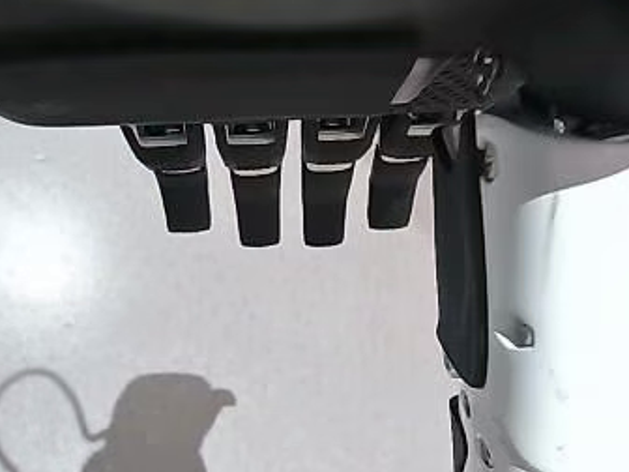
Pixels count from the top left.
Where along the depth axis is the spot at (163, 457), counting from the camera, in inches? 21.9in
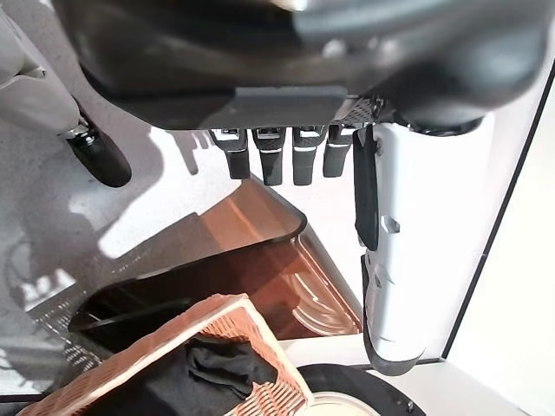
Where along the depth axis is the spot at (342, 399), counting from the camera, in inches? 20.1in
